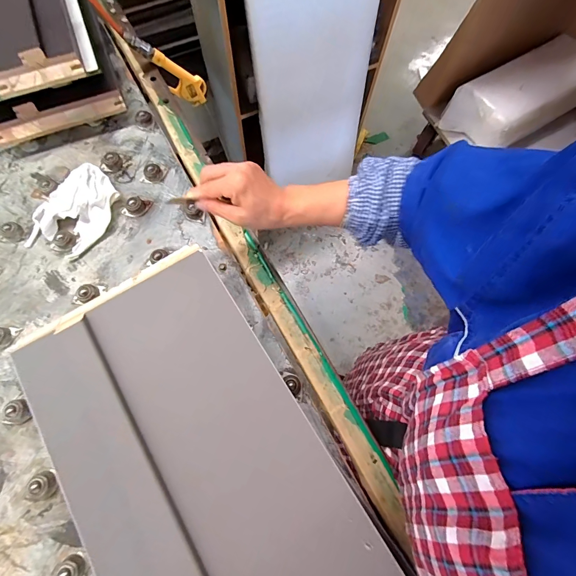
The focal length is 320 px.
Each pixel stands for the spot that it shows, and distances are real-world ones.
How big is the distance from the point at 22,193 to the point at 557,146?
6.006 feet

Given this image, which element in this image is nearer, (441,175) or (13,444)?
(441,175)

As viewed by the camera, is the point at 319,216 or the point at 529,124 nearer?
the point at 319,216

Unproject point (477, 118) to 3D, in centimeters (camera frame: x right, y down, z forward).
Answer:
(74.4, -66.4, 126.0)

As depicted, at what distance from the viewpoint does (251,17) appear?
84.0cm

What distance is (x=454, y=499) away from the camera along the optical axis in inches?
8.82

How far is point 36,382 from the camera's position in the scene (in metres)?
0.32

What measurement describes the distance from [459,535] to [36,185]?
26.70 inches

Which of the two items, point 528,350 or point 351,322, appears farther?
point 351,322

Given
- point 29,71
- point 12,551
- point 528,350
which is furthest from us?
point 29,71

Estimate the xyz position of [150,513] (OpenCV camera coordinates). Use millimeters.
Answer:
(-125, 204, 291)

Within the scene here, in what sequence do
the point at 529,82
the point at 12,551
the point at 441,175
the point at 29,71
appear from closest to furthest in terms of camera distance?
1. the point at 441,175
2. the point at 12,551
3. the point at 29,71
4. the point at 529,82

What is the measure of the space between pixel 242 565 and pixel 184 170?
52.2 cm

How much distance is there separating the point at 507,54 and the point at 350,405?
5.612ft

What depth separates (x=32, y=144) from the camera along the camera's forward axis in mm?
527

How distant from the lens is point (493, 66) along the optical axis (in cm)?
139.4

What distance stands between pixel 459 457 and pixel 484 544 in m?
0.05

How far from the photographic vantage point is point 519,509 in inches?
7.45

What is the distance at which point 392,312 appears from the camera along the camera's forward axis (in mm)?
1374

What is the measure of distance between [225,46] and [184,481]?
103.8cm

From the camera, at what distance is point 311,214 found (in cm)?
38.7

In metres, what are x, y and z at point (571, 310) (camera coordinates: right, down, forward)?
(0.161, 0.013, 0.182)

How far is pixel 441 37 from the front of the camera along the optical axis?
1.84 m
